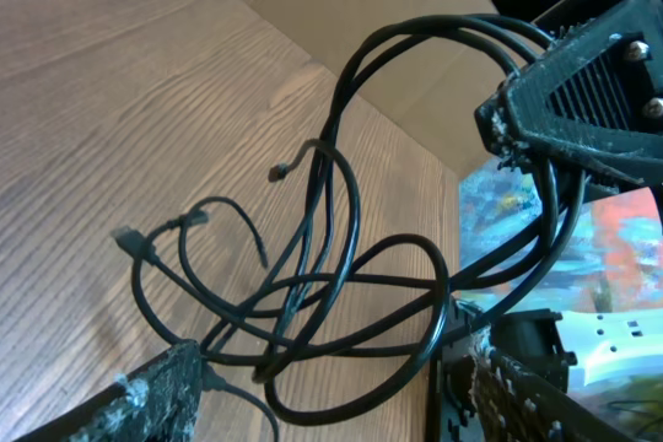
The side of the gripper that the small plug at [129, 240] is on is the left.
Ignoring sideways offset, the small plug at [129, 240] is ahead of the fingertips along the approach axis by 26.1cm.
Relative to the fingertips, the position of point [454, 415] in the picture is lower.
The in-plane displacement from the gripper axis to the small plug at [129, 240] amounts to 20.5cm left and 11.0cm down.
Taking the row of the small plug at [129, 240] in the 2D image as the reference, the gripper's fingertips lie below it.
